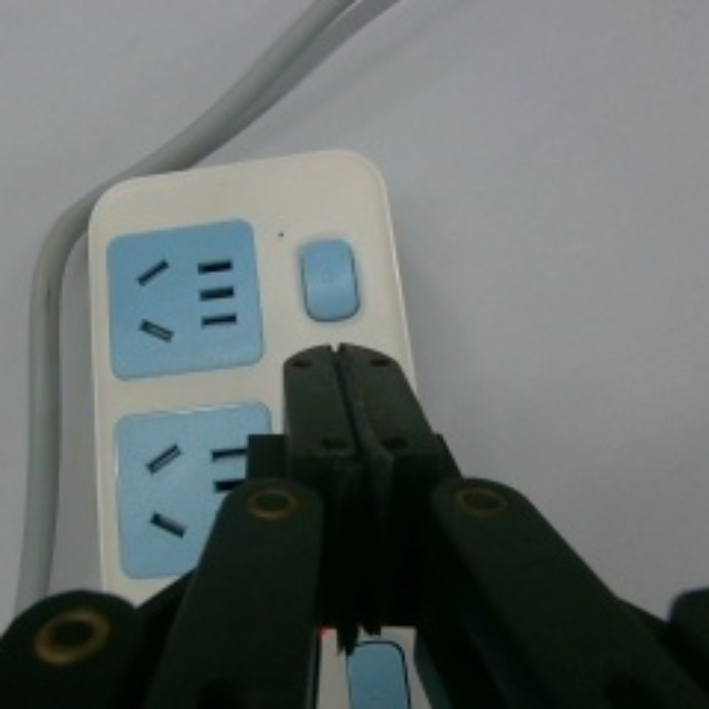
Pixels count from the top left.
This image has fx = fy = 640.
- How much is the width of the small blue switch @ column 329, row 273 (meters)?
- 0.011 m.
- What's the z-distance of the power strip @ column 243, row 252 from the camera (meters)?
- 0.146 m.
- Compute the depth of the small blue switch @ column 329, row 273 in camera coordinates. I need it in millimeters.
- 143 mm.
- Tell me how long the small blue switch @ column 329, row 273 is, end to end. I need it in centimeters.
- 1.8 cm.
